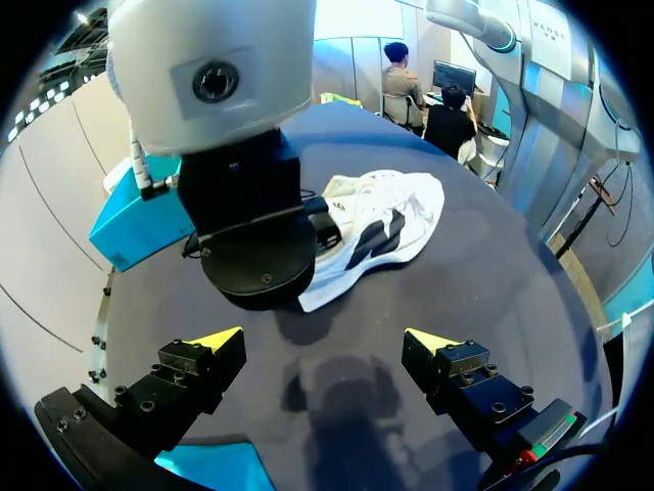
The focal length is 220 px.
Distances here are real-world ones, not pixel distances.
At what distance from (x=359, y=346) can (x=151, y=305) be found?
1.243 feet

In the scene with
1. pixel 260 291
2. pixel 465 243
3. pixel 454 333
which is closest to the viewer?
pixel 260 291

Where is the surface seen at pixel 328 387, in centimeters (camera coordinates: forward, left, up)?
(21.9, -0.4, -16.1)

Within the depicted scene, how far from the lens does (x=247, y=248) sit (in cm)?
11.7

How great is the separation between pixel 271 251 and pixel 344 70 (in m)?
2.339

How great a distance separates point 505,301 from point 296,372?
0.324 meters

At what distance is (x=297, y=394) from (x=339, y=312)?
120mm

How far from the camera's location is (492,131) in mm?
1280

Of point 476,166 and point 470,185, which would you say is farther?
point 476,166

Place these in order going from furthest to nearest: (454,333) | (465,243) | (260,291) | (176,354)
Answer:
(465,243) > (454,333) > (260,291) > (176,354)

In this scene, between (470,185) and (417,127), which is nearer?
(470,185)

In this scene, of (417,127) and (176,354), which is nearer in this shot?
(176,354)

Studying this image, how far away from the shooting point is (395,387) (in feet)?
0.683

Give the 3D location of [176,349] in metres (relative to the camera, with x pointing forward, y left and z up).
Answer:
(0.061, 0.056, -0.037)

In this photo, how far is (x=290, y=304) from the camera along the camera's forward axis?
0.955ft

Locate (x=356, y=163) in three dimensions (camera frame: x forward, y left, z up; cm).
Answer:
(49.4, -7.6, 21.3)

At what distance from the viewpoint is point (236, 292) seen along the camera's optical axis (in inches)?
4.05

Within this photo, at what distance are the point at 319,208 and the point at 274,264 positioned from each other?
0.094 m

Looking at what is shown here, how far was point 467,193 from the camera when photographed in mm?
396

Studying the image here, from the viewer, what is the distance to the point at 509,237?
312 millimetres

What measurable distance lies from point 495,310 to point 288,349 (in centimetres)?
30.2

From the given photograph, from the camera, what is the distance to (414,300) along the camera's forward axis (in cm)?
27.4

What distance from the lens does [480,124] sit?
1369mm
